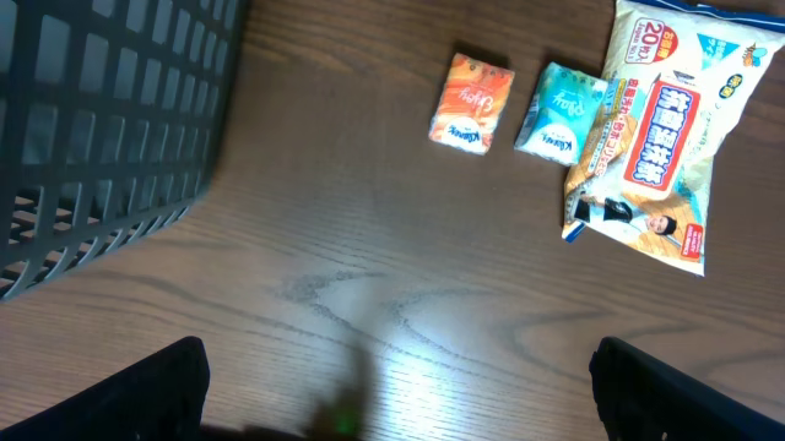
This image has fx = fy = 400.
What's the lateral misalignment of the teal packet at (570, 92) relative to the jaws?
right 14.3 centimeters
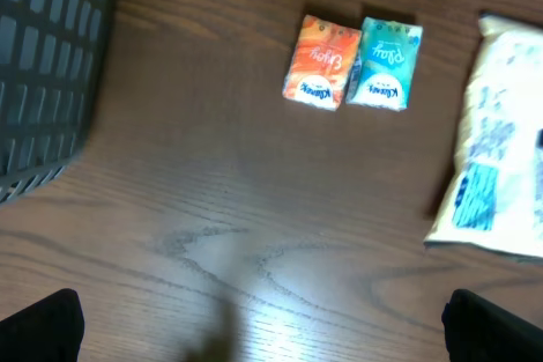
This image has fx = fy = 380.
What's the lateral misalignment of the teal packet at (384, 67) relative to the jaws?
right 10.8 centimeters
